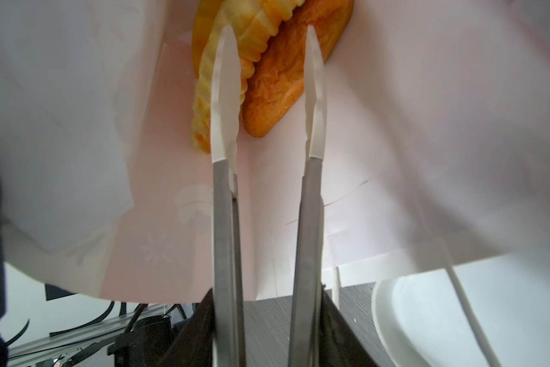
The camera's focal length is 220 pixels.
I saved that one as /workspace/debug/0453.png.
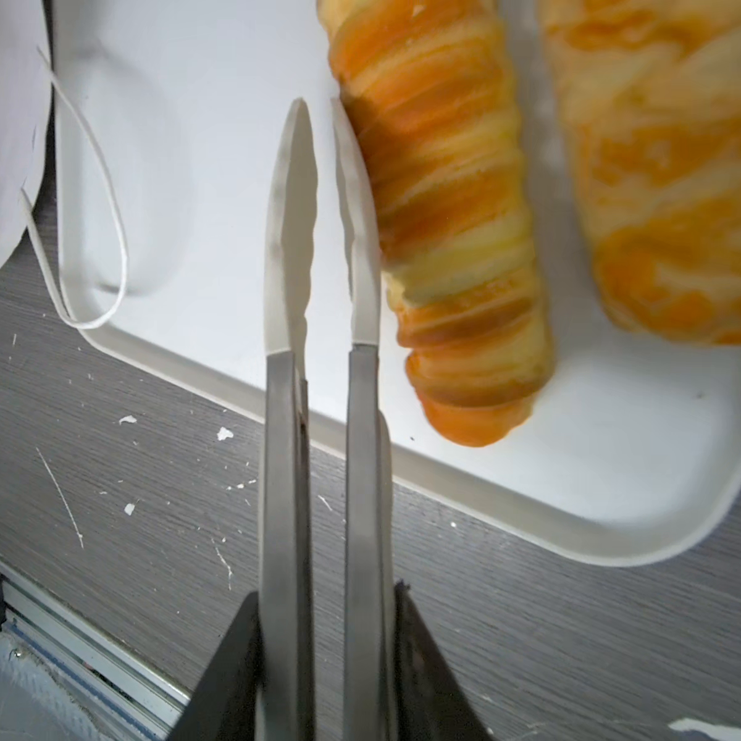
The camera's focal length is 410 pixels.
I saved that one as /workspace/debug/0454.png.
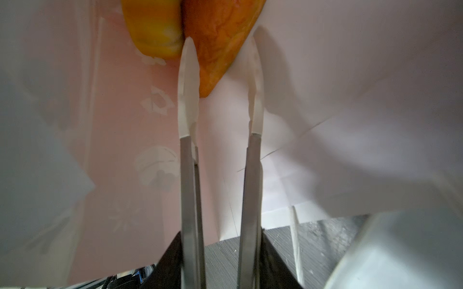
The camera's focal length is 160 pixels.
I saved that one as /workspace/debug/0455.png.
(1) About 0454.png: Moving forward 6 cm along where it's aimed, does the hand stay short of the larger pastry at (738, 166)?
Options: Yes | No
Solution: No
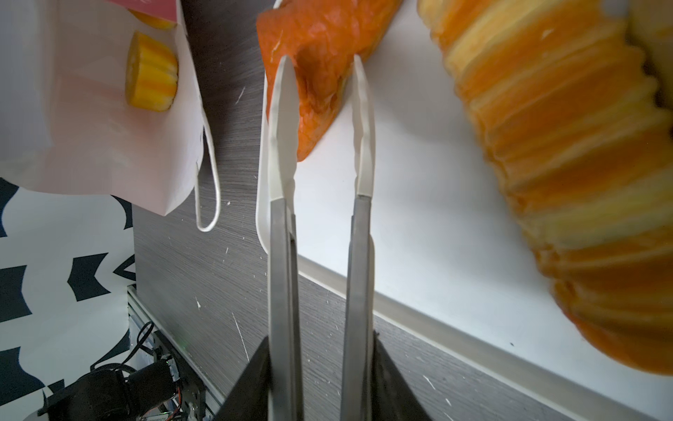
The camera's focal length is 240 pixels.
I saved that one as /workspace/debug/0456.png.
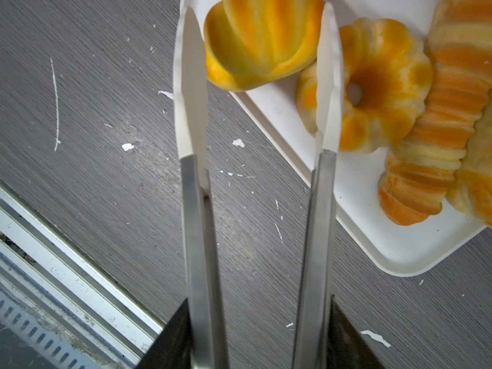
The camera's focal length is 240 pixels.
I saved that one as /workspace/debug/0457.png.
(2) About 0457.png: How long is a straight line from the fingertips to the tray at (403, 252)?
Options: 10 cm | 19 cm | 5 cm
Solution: 19 cm
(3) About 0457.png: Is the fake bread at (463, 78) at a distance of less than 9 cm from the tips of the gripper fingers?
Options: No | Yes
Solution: No
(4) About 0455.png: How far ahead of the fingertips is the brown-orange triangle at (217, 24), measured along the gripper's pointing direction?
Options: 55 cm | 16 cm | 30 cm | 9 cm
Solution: 9 cm
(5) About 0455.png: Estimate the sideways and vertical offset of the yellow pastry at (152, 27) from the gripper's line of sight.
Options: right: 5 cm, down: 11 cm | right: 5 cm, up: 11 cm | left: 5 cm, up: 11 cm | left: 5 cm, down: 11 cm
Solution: left: 5 cm, up: 11 cm
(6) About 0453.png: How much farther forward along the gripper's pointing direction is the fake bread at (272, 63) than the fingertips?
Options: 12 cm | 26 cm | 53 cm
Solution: 12 cm
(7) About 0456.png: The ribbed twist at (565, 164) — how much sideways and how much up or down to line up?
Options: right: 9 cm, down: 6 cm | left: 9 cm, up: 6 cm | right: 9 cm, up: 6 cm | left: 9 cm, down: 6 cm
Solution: right: 9 cm, up: 6 cm
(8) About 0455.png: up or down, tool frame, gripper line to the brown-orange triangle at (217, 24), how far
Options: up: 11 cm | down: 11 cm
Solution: up: 11 cm
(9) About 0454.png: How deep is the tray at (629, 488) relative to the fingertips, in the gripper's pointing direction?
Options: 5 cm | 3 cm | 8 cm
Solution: 5 cm
